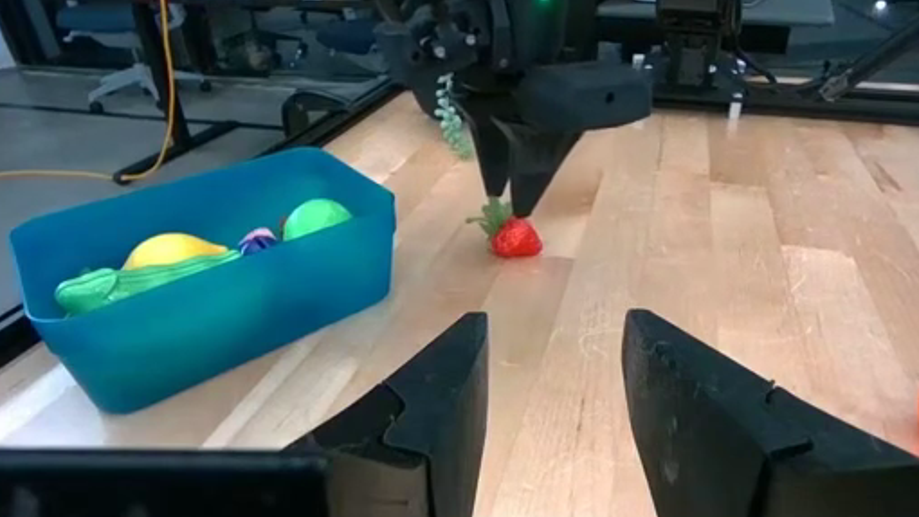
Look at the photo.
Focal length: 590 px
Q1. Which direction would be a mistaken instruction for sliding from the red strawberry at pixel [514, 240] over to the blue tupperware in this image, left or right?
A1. right

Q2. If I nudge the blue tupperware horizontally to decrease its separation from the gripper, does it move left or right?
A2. right

